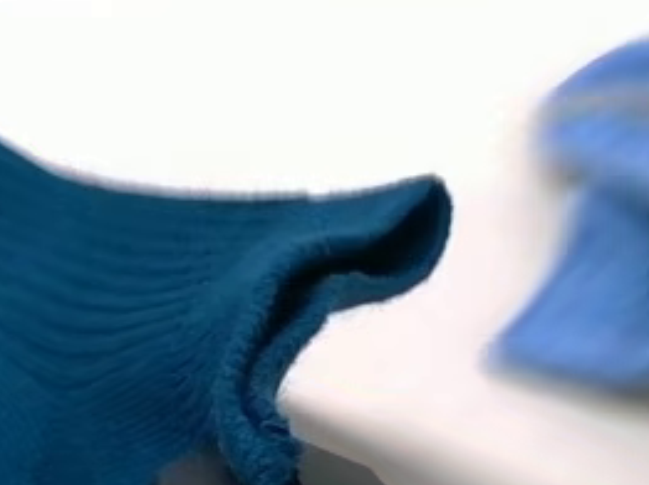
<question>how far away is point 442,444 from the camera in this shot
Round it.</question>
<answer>8 inches</answer>
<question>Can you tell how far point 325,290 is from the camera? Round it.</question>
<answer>4 inches</answer>
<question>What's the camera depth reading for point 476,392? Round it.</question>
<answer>8 inches</answer>
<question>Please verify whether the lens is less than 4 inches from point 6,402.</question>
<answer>no</answer>
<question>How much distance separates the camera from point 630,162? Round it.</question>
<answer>9 inches</answer>
